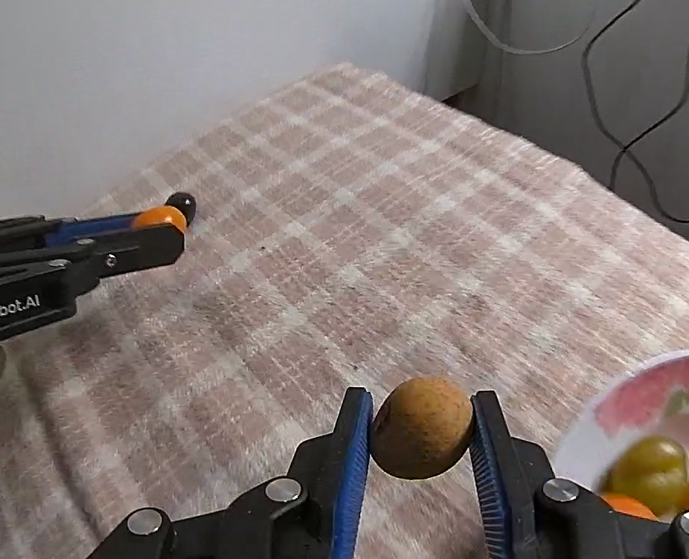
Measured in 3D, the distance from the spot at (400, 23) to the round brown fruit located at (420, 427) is 0.478 metres.
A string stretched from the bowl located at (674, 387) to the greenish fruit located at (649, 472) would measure 0.048 metres.
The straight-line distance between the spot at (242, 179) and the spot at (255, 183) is 0.012 metres.
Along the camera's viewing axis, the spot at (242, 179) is 0.305 metres out.
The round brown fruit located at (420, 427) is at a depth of 0.102 metres.
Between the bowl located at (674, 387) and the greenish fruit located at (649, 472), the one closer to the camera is the greenish fruit.
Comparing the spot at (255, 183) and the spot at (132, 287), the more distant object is the spot at (255, 183).
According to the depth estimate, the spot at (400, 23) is 0.454 metres from the camera.
